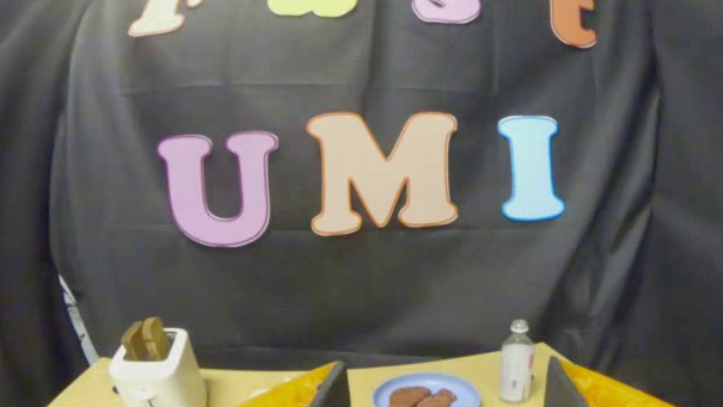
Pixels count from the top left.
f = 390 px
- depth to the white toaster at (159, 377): 48.6 centimetres
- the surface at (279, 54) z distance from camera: 92.2 centimetres
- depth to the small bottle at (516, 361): 59.2 centimetres
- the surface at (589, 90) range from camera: 96.7 centimetres
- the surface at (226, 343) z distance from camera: 95.8 centimetres
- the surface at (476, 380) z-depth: 70.8 centimetres
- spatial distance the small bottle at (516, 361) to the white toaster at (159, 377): 59.8 centimetres
